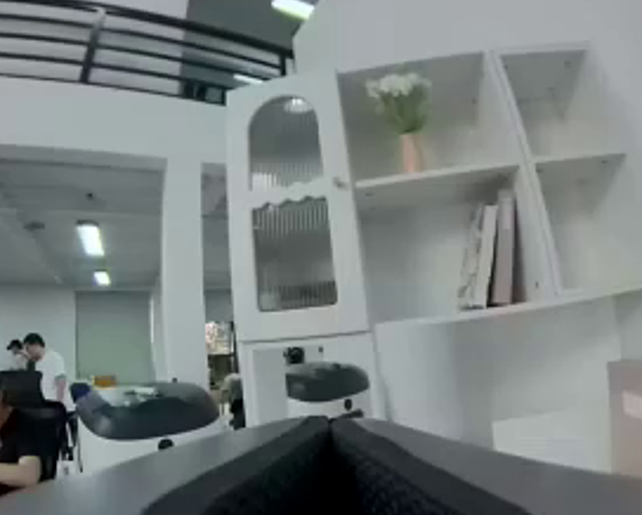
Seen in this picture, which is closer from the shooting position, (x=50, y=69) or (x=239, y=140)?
(x=239, y=140)

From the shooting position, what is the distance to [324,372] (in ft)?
5.173

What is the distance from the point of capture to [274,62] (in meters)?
2.951

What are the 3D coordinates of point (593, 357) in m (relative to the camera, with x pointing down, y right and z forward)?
(0.309, 0.818, 0.902)

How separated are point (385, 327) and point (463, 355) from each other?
80.4 centimetres

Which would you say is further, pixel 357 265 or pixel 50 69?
pixel 50 69

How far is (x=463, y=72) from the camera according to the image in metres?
0.837

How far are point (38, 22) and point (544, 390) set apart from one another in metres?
3.559

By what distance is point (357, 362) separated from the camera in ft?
6.153

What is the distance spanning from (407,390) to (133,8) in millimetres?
3275

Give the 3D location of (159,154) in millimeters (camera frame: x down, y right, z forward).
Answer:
(-629, -997, 2035)

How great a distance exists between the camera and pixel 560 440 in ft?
2.624

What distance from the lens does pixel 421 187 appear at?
0.822 m

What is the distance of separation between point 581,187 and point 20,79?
110.89 inches

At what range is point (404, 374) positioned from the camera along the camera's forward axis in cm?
163.5

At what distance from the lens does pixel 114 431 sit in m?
1.020

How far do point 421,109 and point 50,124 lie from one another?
207.9 cm

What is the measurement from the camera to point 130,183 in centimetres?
276.6

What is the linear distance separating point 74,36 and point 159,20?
2.192 feet

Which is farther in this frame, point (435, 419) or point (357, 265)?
point (435, 419)

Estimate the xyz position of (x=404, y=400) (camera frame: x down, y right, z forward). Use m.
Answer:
(0.686, 0.399, 1.621)

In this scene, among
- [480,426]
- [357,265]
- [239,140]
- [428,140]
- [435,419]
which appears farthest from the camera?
[435,419]

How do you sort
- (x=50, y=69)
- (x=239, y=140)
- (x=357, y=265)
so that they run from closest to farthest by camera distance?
(x=357, y=265), (x=239, y=140), (x=50, y=69)
